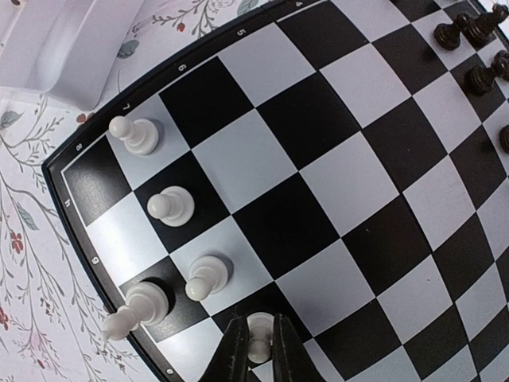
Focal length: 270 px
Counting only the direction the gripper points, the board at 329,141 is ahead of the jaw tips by 4.1 cm.
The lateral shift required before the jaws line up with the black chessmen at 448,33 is 9.7 cm to the right.
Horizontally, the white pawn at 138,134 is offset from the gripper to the left.
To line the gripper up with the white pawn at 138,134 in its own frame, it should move 4.8 cm to the left and 6.4 cm up.
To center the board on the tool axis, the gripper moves 2.9 cm to the right and 6.0 cm up.
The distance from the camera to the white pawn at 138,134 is 10.0 cm.
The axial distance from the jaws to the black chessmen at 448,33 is 5.9 cm.
